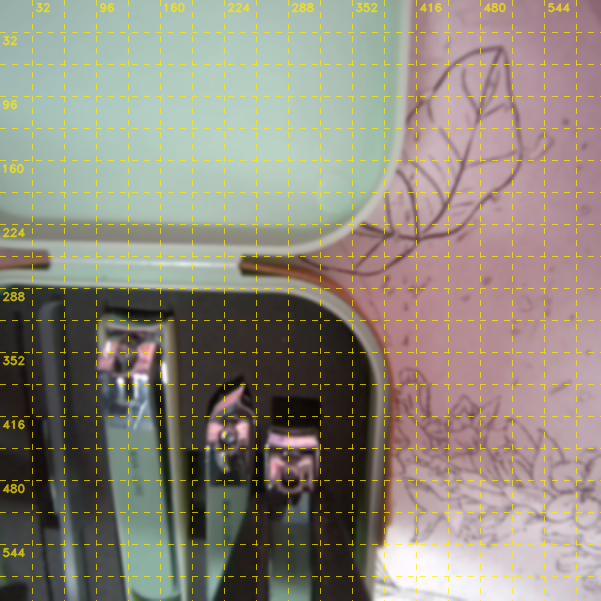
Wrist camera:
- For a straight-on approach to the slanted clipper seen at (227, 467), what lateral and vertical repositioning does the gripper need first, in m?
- Go 0.016 m left and 0.015 m up.
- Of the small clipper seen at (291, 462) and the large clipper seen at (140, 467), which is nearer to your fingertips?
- Looks like the small clipper.
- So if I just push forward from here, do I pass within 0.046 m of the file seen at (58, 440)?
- no
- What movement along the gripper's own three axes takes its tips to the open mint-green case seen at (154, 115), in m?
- Move 0.032 m left, 0.087 m up and 0.031 m forward.
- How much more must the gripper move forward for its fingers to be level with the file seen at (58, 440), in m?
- Around 0.006 m to go.
